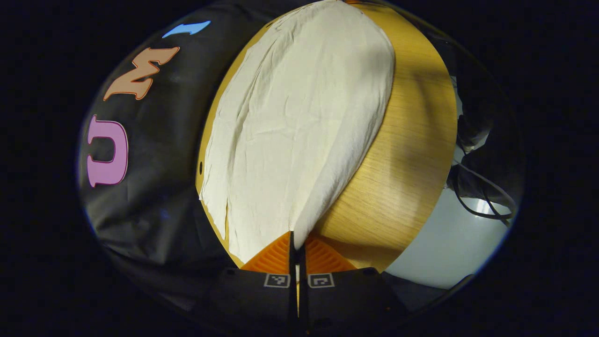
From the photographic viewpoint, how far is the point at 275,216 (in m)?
0.156

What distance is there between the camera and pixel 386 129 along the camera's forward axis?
0.087 meters

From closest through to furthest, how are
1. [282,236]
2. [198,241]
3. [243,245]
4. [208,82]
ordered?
[282,236] < [243,245] < [208,82] < [198,241]

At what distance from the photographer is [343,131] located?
0.101 meters

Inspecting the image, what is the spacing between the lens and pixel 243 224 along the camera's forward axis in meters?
0.210

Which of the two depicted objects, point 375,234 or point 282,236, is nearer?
point 375,234

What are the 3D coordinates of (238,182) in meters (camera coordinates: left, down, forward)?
(0.095, 0.019, 0.220)

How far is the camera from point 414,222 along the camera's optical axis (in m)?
0.071

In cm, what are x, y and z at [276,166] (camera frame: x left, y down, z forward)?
(2.5, -0.6, 15.8)

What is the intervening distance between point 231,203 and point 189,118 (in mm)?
519

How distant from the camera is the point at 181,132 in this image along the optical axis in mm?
457

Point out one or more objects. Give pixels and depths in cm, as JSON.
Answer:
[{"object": "wooden table", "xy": [402, 154], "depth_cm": 8.0}, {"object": "trousers", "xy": [299, 122], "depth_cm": 13.6}]

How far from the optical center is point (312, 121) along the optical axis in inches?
4.94

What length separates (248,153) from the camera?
20.1 cm

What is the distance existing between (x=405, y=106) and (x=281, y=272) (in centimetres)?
14.4

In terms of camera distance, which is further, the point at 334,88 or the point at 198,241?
the point at 198,241

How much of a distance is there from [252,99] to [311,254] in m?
0.246

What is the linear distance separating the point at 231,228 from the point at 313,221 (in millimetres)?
204
